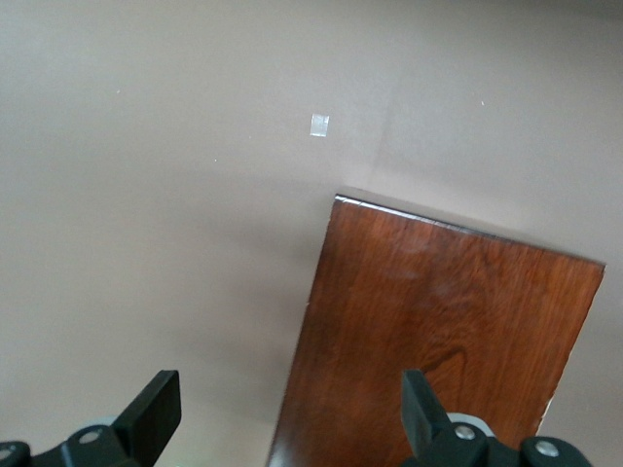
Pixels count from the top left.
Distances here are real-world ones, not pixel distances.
Prompt: Give an estimate of the distance between the point at (522, 97) and the point at (271, 96).
Response: About 35.2 centimetres

Prompt: So how far away from us is the point at (522, 97) in this picture?
Response: About 51.5 centimetres

Prompt: dist the point at (47, 72) to the point at (411, 397)?
Response: About 70.8 centimetres

Prompt: How far away does the point at (111, 209) sit from the point where this was shot?
Response: About 60.9 centimetres

